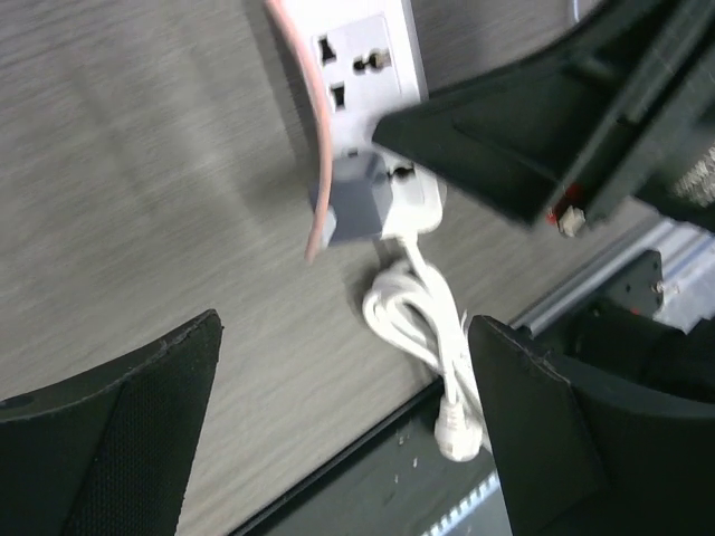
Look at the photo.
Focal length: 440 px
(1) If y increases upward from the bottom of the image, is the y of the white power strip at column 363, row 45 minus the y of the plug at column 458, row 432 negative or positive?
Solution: positive
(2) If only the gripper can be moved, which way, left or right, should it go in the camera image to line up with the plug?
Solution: right
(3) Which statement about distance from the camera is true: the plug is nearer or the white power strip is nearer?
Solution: the white power strip is nearer
